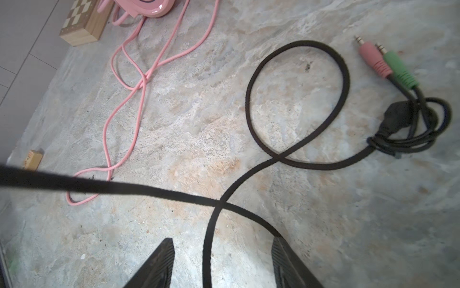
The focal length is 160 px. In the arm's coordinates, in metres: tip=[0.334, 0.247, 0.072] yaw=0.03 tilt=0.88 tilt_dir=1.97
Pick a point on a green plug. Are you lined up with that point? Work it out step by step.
Green plug: at (403, 76)
Going straight down, the gripper lands at: (245, 236)
Error right in the image ~ 0.128 m
Error up in the image ~ 0.106 m
Image right, in the arm's axes = (cos(yaw), sin(yaw)) = (cos(0.03), sin(0.03)) = (1.000, 0.030)
Image up, in the arm's axes = (-sin(yaw), cos(yaw)) = (-0.030, 1.000)
Move = error right * image right + error up * image up = 0.128 * (1.000, 0.030) + 0.106 * (-0.030, 1.000) = (0.125, 0.110) m
Goal = tip + move = (0.334, 0.247) + (0.125, 0.110) = (0.459, 0.357) m
Distance to move = sqrt(0.125**2 + 0.110**2) = 0.167 m
Lined up (within 0.02 m)? 0.167 >= 0.02, so no
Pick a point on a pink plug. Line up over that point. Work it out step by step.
Pink plug: at (369, 53)
Going straight down, the gripper lands at: (245, 236)
Error right in the image ~ 0.115 m
Error up in the image ~ 0.134 m
Image right, in the arm's axes = (cos(yaw), sin(yaw)) = (cos(0.03), sin(0.03)) = (1.000, 0.030)
Image up, in the arm's axes = (-sin(yaw), cos(yaw)) = (-0.030, 1.000)
Move = error right * image right + error up * image up = 0.115 * (1.000, 0.030) + 0.134 * (-0.030, 1.000) = (0.111, 0.137) m
Goal = tip + move = (0.334, 0.247) + (0.111, 0.137) = (0.445, 0.384) m
Distance to move = sqrt(0.111**2 + 0.137**2) = 0.176 m
Lined up to begin with (within 0.02 m)? 0.176 >= 0.02, so no
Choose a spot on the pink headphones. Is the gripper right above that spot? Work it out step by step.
Pink headphones: at (146, 9)
Going straight down, the gripper lands at: (245, 236)
Error right in the image ~ -0.139 m
Error up in the image ~ 0.312 m
Image right, in the arm's axes = (cos(yaw), sin(yaw)) = (cos(0.03), sin(0.03)) = (1.000, 0.030)
Image up, in the arm's axes = (-sin(yaw), cos(yaw)) = (-0.030, 1.000)
Move = error right * image right + error up * image up = -0.139 * (1.000, 0.030) + 0.312 * (-0.030, 1.000) = (-0.148, 0.308) m
Goal = tip + move = (0.334, 0.247) + (-0.148, 0.308) = (0.186, 0.555) m
Distance to move = sqrt((-0.148)**2 + 0.308**2) = 0.342 m
Lined up (within 0.02 m)? 0.342 >= 0.02, so no
